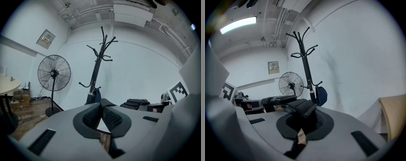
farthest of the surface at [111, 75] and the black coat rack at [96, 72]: The surface at [111, 75].
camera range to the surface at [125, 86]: 31 inches.
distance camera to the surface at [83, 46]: 46 inches.
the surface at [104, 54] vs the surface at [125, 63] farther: The surface at [104, 54].
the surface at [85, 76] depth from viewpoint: 40 inches.
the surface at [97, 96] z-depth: 20 inches.
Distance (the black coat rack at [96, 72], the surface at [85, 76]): 24 inches.
